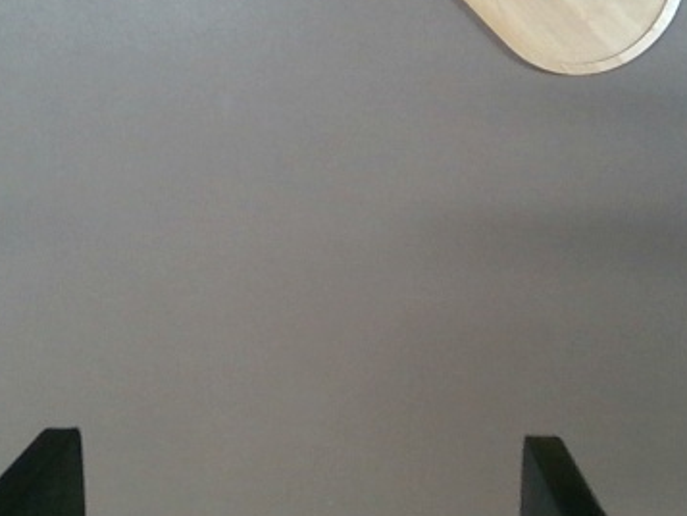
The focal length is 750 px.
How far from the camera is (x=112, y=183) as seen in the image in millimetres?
554

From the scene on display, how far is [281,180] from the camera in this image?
0.547 m

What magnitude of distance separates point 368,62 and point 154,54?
0.500 feet

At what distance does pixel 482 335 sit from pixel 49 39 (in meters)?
0.387

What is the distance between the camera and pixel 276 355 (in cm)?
59.1

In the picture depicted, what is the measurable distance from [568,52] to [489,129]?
76mm

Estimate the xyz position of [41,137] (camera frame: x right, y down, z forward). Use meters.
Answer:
(-0.223, -0.089, 0.546)

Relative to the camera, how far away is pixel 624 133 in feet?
1.722

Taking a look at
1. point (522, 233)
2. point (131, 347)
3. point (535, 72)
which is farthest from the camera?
point (131, 347)

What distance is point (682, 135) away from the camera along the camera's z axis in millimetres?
523

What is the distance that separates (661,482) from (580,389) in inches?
4.21

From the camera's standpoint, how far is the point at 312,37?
0.514m

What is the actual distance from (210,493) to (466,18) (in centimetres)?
42.9

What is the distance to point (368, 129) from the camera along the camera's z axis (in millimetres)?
533

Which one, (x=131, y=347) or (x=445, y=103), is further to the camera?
(x=131, y=347)

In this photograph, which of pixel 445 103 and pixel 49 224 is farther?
pixel 49 224

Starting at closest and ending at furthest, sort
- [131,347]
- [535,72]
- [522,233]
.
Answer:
[535,72] < [522,233] < [131,347]

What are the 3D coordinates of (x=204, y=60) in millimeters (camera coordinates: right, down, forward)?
(-99, -141, 522)

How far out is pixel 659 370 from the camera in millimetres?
580

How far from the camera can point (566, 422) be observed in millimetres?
598

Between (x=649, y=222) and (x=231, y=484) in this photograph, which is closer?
(x=649, y=222)

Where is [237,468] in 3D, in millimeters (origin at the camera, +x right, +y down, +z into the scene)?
(-86, 171, 625)

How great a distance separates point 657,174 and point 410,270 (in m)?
0.192
